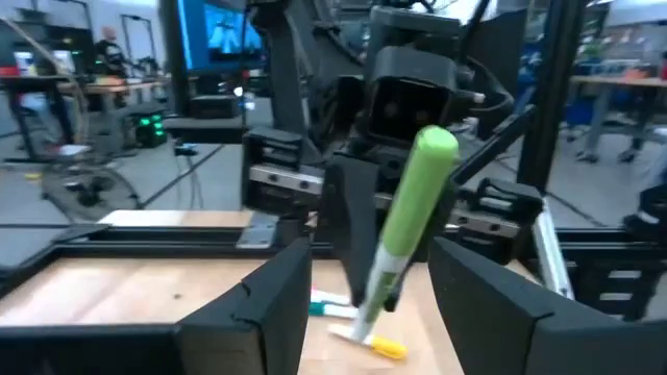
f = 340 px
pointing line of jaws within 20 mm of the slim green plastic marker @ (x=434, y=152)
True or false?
False.
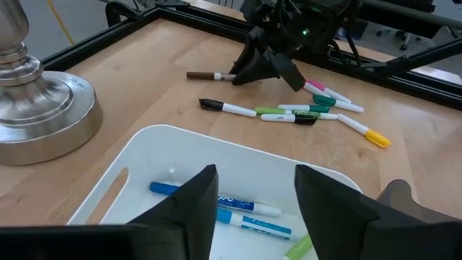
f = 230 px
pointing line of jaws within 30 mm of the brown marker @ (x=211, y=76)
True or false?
False.
